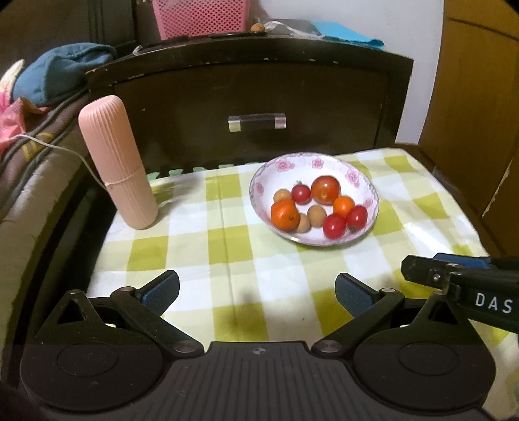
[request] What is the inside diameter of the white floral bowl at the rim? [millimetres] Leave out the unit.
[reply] 175
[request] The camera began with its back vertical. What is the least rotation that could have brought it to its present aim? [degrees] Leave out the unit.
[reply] 46
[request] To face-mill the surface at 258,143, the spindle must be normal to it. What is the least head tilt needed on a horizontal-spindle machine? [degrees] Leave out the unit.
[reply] 3
